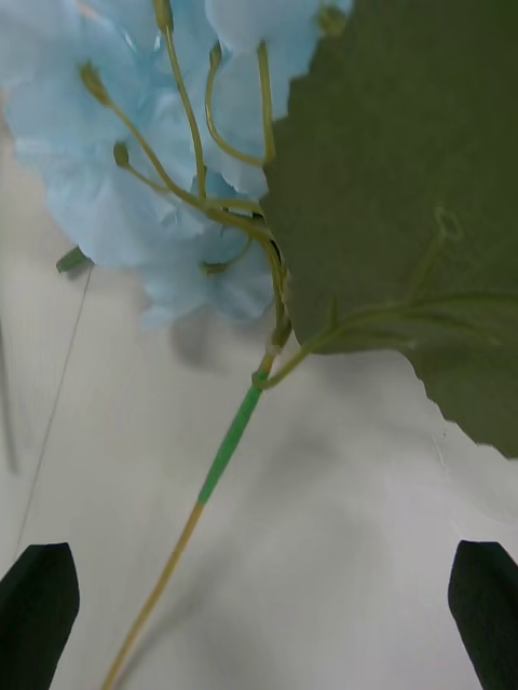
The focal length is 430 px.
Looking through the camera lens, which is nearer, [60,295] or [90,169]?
[90,169]

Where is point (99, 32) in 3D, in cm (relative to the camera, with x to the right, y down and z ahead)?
(-3.3, -6.8, 9.0)

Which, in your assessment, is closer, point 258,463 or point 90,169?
point 90,169

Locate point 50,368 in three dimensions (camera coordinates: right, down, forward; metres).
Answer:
(-0.086, 0.009, 0.178)

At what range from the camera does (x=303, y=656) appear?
141 mm

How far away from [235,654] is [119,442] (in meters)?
0.087

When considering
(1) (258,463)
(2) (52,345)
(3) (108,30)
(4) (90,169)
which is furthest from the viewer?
(2) (52,345)

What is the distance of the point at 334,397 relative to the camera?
0.143 metres

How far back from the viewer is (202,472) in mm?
155

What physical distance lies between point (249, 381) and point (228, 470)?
33 mm

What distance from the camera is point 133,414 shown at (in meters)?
0.165

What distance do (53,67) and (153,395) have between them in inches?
4.23

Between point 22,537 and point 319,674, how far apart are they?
12.9 centimetres

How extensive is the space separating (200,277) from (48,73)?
74 millimetres

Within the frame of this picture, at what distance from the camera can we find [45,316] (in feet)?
0.593

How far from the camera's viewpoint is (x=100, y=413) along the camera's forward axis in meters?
0.170

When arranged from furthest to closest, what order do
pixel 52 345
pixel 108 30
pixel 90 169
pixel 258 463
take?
pixel 52 345 → pixel 258 463 → pixel 90 169 → pixel 108 30

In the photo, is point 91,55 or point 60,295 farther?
point 60,295

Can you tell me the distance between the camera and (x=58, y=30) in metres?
0.087

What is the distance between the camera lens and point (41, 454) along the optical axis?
17.7 cm

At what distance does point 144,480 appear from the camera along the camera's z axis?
16.2cm

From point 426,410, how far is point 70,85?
131mm

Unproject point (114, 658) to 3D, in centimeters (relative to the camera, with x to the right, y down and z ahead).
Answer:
(-5.3, 12.0, 16.1)
